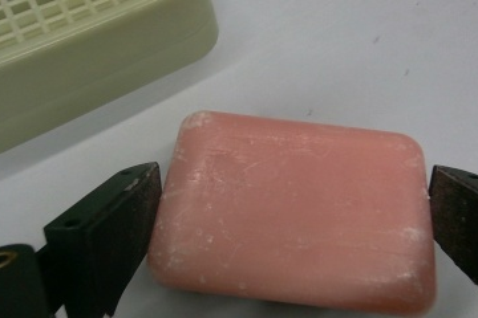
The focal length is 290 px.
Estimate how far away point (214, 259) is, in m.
0.068
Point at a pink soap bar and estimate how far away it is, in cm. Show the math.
Pixel: (291, 210)
Endpoints: (162, 196), (430, 228)
Apparent size = √((430 − 162)² + (228 − 196)²) = 270 px
Actual size ≈ 7.0 cm
Depth = focal length × actual size ÷ apparent size = 290 × 7.0 ÷ 270 = 7.5 cm
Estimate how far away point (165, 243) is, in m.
0.070
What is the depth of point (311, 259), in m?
0.069
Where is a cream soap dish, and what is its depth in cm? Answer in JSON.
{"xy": [82, 60], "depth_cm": 10.1}
